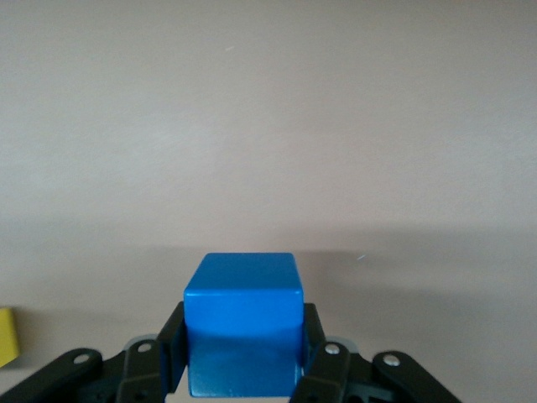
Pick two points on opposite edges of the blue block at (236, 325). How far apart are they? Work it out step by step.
Physical size ≈ 4.7 cm
Endpoints: (187, 326), (302, 324)
Size in the image = √((302 − 187)² + (326 − 324)²) = 115 px
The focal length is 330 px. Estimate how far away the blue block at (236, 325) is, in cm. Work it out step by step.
Distance from the camera = focal length × physical size / size in the image = 330 × 4.7 / 115 = 13.5 cm
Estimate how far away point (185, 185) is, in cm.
29.0
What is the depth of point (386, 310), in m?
0.279
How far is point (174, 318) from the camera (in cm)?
13.8
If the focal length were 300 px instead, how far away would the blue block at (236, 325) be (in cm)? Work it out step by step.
Distance from the camera = focal length × physical size / size in the image = 300 × 4.7 / 115 = 12.3 cm
